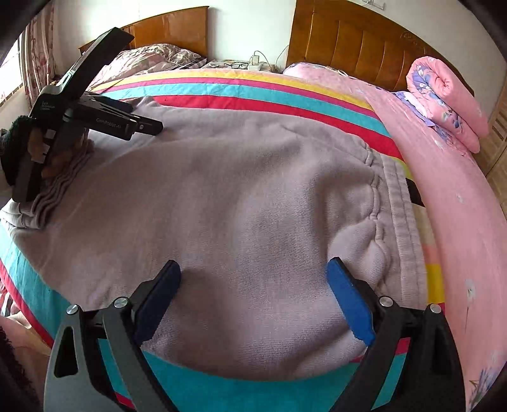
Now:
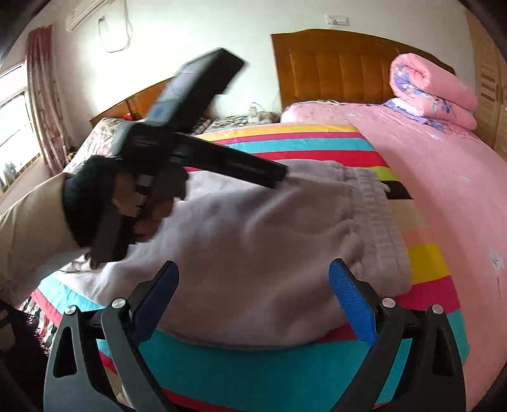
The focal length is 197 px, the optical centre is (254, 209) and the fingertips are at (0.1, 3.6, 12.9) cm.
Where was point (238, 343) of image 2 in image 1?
[234, 371]
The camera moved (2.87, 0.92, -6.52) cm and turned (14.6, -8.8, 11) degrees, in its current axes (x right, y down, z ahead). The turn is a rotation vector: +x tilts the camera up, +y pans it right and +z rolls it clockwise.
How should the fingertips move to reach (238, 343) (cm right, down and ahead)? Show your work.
In image 1: (234, 371)
Lens distortion: too large to triangulate
Depth by eye: about 12.5 cm
Right of the camera: about -1.2 cm
Down from the camera: about 10.2 cm
From the fingertips = (right, down, depth) - fingertips = (-1.2, 10.2, 12.5) - (0.1, 3.6, 12.9) = (-1.3, 6.6, -0.4) cm
If I closed now, would that point be between the fingertips? no
